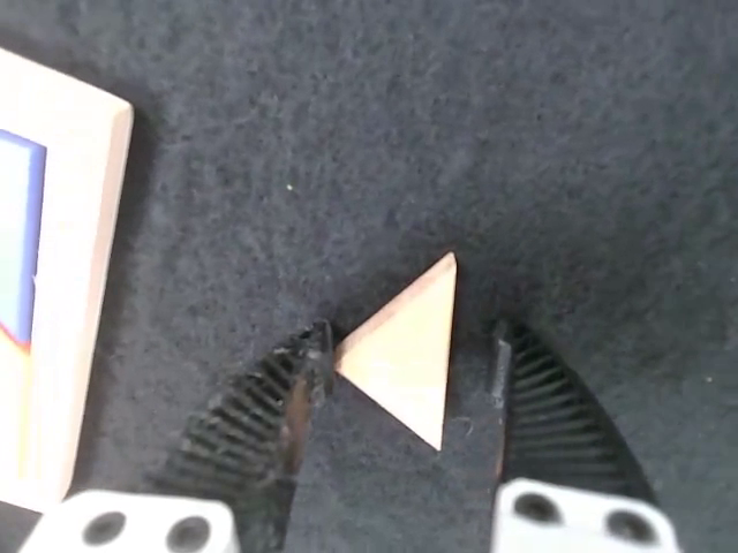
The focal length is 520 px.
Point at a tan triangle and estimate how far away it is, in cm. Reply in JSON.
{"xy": [393, 357], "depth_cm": 11.4}
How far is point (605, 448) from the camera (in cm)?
8.6
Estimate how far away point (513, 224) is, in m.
0.10
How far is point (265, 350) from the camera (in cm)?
12.1
